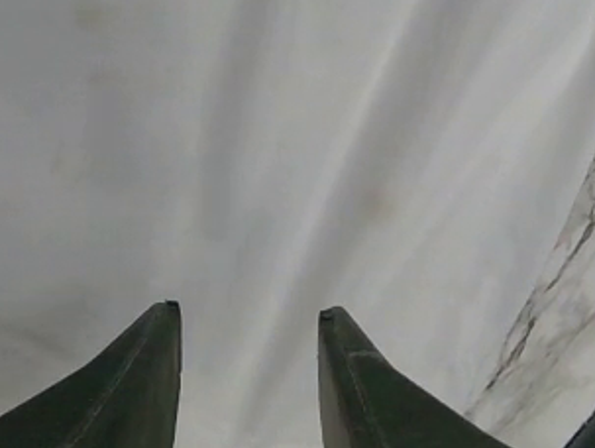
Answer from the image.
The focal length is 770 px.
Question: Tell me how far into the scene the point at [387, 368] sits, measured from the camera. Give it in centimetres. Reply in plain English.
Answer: Maybe 11.0 cm.

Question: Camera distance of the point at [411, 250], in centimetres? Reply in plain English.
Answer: Close to 22.7 cm.

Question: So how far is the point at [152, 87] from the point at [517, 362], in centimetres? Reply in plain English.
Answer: That's roughly 17.3 cm.

